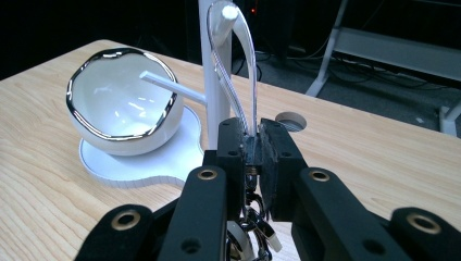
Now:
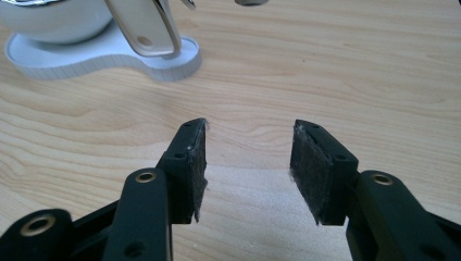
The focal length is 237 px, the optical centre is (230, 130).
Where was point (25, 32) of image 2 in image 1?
[104, 151]
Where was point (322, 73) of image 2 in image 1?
hidden
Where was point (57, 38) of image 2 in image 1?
[126, 155]
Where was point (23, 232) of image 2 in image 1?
on the gripper
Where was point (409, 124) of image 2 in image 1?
out of view
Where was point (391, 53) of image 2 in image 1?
hidden
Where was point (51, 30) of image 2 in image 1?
[125, 153]
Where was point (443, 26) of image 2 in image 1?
out of view
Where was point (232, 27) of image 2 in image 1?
hidden
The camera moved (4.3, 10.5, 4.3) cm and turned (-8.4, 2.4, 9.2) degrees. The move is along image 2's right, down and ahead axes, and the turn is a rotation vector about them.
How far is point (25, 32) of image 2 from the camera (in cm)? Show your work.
In image 1: (104, 151)
Lens distortion: small
Without the rotation = (104, 151) rotated by (8.4, -2.4, -9.2) degrees = (94, 137)
Shift in y = 137 − 32 = 105 px
Pixels from centre = 137 − 130 = 7 px
Depth = (focal length × move down − pixels from centre × move ahead) / shift = (237 × 10.5 − 7 × 4.3) / 105 = (2488.5 − 30.1) / 105 = 2458.4 / 105 = 23.4 cm
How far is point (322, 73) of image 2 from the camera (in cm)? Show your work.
In image 1: hidden, so can't triangulate
Estimated depth ≈ 22.2 cm
